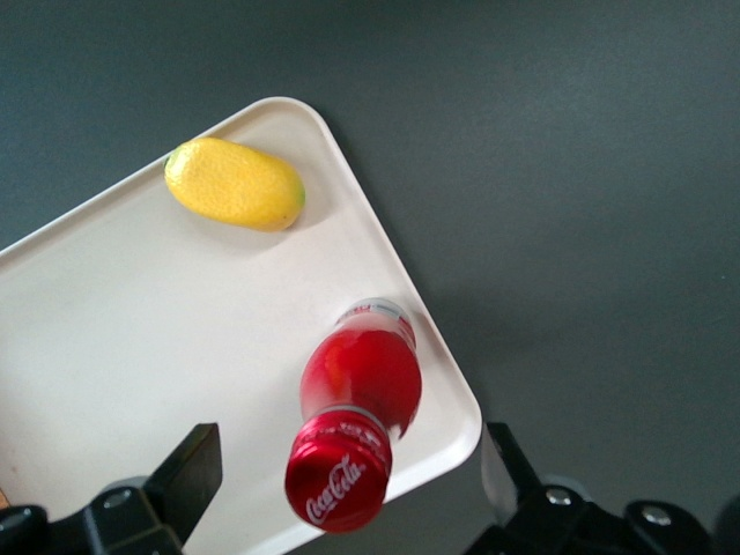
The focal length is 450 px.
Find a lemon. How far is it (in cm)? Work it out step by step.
Position in the image: (234, 184)
Edges: (164, 166), (305, 201)
Apparent span = sqrt((305 - 164)^2 + (201 - 166)^2) = 145 px
Physical span ≈ 8.3 cm
Depth = focal length * physical span / apparent span = 450 * 8.3 / 145 = 25.8 cm
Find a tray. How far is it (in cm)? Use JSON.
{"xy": [140, 335], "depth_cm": 30.1}
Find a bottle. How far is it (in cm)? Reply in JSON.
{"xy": [360, 439], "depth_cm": 12.7}
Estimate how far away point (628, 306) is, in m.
0.294
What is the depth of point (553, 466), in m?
0.301
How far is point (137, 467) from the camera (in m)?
0.305
